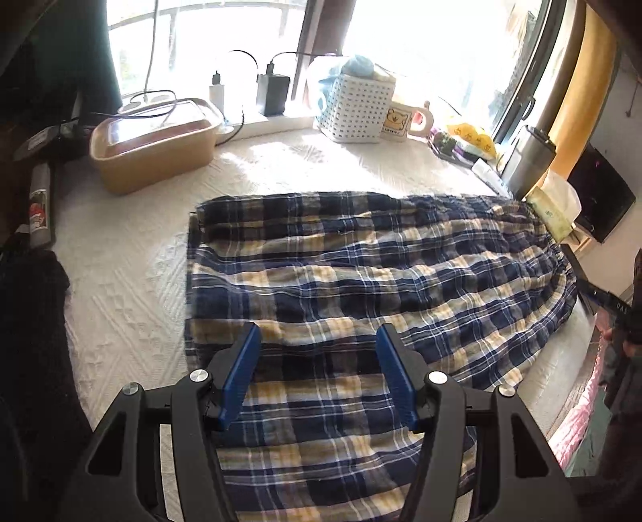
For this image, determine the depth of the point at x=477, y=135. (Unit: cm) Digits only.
40.9
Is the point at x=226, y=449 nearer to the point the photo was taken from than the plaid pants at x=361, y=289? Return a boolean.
True
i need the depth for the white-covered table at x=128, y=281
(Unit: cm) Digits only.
15.9
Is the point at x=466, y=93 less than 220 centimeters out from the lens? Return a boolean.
True
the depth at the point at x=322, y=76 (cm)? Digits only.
29.2
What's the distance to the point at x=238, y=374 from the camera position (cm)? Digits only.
8.1
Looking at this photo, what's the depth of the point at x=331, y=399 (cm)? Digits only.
13.4
